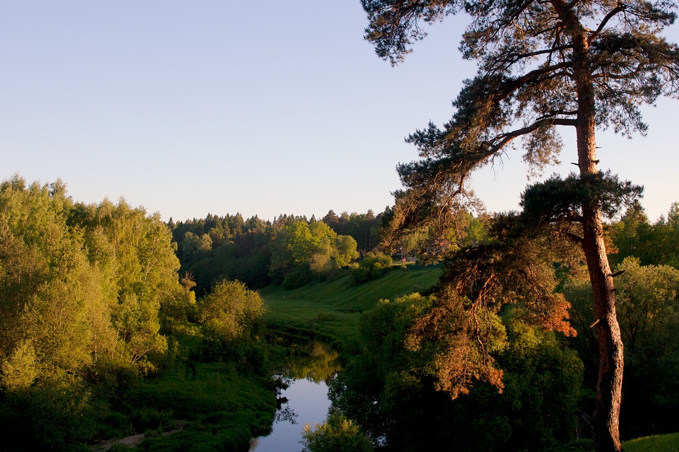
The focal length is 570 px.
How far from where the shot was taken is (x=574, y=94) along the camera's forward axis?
12689mm

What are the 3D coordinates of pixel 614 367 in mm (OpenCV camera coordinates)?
(5460, 2785, 11903)

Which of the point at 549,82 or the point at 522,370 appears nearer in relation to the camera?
the point at 549,82

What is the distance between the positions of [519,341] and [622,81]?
20.9 m

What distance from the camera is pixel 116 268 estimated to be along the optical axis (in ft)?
189

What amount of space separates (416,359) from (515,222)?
65.2ft

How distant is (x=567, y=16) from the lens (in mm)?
12152

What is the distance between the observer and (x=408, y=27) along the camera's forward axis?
1311 cm

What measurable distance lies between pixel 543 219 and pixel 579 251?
80.9 inches

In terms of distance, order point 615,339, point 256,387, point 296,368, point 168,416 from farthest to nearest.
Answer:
point 296,368 > point 256,387 > point 168,416 > point 615,339

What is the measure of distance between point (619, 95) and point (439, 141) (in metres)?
3.89

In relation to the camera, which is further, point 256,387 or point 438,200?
point 256,387

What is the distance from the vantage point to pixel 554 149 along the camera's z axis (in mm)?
14036

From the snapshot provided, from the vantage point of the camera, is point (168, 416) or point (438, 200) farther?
point (168, 416)

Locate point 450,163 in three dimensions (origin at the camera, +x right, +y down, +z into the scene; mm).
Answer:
(2421, -1387, 12545)

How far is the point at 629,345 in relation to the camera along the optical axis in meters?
37.8

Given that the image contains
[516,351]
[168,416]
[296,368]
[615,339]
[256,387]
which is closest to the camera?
[615,339]

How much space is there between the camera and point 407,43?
1334 centimetres

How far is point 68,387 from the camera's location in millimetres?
38725

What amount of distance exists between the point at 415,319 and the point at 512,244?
10.5ft

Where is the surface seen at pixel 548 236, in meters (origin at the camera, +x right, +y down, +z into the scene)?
(4.28, 0.18, 11.98)

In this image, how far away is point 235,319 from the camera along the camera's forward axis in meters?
63.9

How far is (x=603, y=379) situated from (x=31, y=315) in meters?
39.7
